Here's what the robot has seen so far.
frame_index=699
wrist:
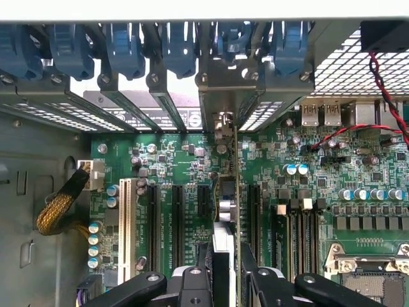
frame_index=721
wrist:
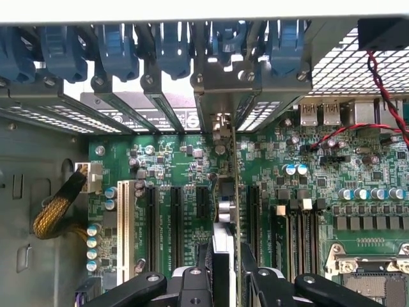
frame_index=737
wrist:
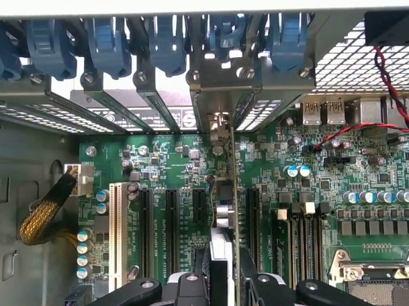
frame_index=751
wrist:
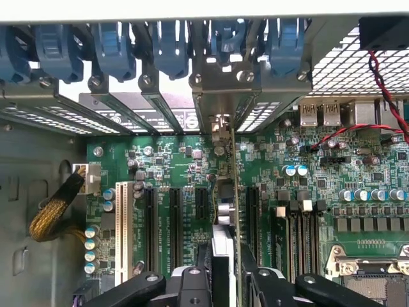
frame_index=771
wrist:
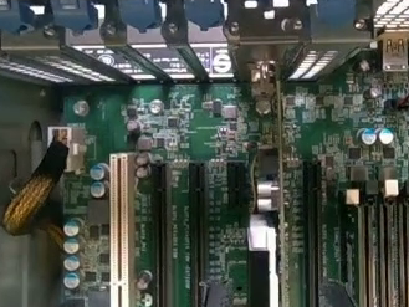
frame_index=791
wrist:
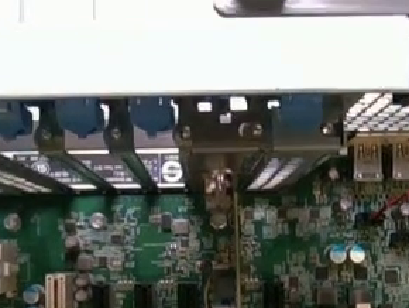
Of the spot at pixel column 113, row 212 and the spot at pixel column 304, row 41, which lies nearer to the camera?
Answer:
the spot at pixel column 304, row 41
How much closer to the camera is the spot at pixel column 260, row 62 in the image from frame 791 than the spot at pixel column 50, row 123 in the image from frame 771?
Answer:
5.9 inches
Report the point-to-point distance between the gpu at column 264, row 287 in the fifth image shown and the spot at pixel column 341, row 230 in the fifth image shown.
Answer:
3.6 inches
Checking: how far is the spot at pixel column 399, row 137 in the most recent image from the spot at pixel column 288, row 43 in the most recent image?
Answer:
5.5 inches
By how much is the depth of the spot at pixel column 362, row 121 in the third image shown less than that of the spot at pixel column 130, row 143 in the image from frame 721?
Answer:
1.2 inches
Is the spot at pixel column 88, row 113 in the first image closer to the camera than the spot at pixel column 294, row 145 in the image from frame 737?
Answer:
yep
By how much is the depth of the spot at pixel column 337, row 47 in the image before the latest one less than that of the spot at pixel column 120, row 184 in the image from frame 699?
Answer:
1.3 inches
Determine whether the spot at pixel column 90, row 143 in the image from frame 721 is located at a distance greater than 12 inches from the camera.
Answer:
nope
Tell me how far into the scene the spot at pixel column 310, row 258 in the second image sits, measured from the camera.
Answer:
7.9 inches
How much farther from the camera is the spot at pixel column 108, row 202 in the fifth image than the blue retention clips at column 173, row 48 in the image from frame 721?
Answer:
7.2 inches
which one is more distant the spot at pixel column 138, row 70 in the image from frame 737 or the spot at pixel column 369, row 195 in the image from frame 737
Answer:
the spot at pixel column 369, row 195 in the image from frame 737
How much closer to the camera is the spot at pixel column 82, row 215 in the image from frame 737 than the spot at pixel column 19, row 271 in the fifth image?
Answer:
1.6 inches
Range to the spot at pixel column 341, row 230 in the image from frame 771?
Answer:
10.5 inches
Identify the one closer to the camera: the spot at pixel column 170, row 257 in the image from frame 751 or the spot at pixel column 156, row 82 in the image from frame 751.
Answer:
the spot at pixel column 156, row 82 in the image from frame 751
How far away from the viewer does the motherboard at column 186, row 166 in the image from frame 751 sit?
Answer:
8.2 inches
